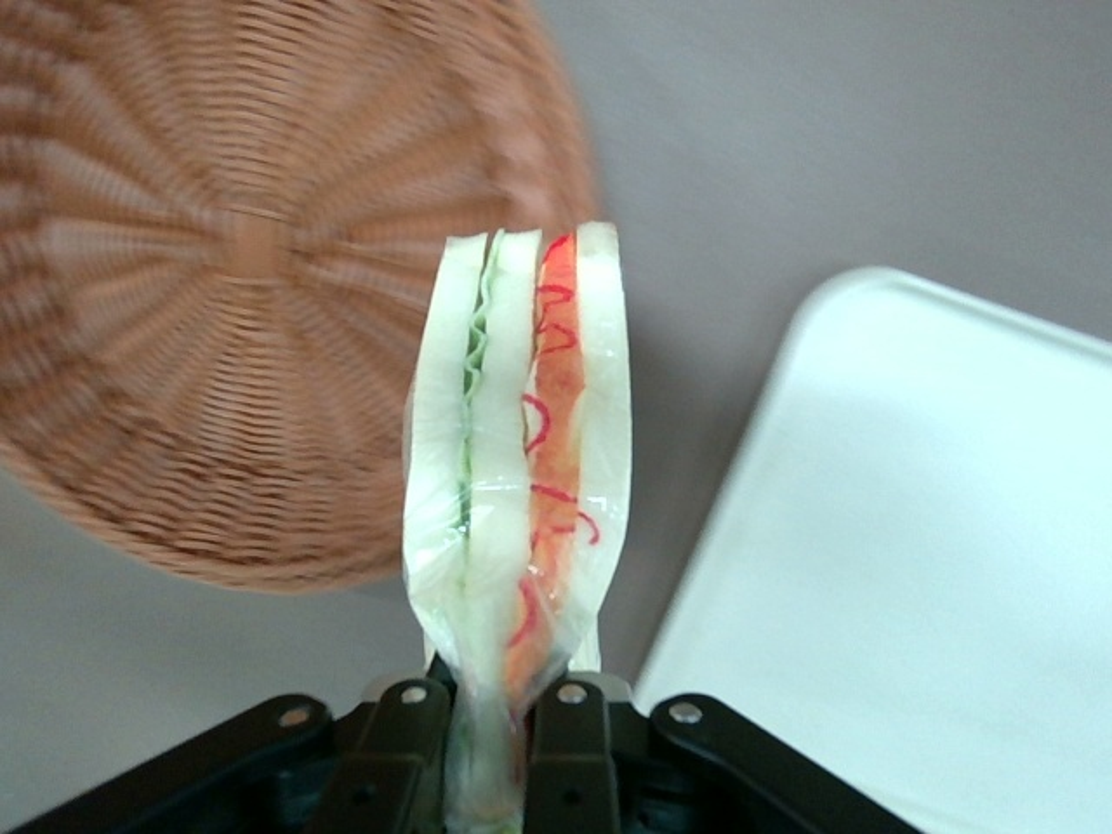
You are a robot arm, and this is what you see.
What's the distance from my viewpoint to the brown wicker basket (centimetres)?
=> 29.2
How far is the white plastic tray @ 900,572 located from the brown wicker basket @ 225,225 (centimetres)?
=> 34.7
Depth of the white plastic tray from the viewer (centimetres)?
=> 31.9
